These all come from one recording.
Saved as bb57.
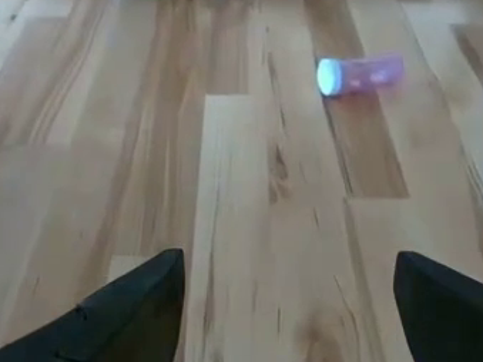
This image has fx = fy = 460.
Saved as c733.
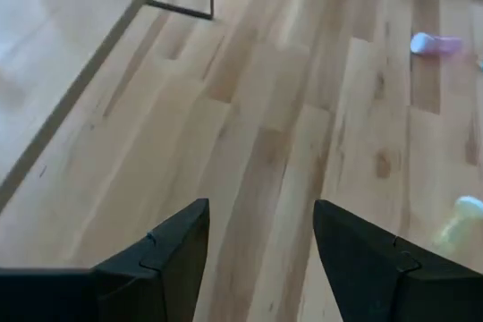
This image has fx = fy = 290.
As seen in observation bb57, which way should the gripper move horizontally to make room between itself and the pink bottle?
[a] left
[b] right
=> [a]
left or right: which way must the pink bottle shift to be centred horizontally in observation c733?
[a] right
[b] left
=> [b]
